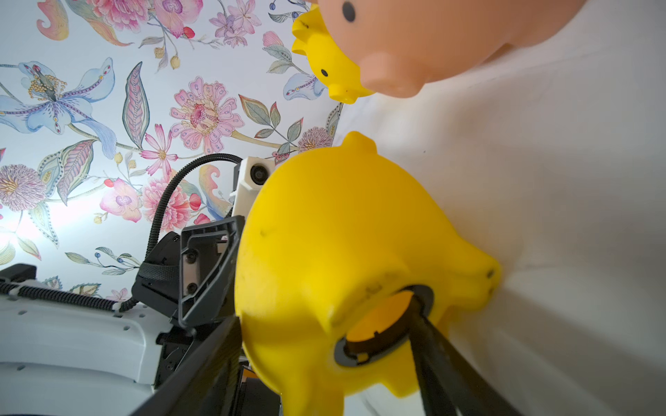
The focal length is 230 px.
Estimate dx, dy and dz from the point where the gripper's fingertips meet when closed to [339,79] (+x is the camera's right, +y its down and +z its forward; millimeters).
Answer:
(12, -155, 123)

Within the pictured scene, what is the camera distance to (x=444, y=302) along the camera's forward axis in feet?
0.283

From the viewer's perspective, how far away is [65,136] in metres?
0.488

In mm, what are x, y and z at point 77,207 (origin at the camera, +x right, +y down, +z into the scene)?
(-559, 17, 526)

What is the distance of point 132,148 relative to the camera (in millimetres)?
512

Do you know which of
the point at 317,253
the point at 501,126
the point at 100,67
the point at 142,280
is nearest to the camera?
the point at 317,253

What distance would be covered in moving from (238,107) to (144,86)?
0.619 ft

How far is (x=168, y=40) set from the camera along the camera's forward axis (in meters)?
0.475

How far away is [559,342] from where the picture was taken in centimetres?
6.8

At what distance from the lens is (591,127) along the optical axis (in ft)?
0.234

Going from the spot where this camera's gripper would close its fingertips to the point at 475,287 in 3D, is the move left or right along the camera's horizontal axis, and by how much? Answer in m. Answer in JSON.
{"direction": "right", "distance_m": 0.054}

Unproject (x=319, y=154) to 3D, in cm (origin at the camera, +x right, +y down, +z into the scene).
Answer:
(-0.2, -1.6, 9.0)

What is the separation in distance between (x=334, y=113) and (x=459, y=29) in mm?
496

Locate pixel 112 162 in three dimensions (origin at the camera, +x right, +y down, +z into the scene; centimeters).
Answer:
(-46.9, -7.6, 51.3)

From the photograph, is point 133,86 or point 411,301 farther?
point 133,86

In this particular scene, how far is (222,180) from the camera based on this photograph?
1.833 feet

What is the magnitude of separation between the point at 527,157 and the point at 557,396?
0.071 meters

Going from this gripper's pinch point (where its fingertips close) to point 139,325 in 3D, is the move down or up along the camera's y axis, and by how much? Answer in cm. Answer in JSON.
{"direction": "down", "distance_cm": 6.0}

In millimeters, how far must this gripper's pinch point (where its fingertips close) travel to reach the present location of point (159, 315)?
217

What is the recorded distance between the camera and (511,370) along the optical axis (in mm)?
78

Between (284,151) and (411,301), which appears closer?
(411,301)

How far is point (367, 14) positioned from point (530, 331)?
117 millimetres

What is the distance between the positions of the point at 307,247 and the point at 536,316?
77 mm

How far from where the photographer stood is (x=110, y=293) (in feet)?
1.920

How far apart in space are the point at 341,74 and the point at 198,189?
47.7cm

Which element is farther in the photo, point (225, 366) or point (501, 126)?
point (501, 126)

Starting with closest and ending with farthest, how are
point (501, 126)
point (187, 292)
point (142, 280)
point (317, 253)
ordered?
point (317, 253) → point (501, 126) → point (187, 292) → point (142, 280)
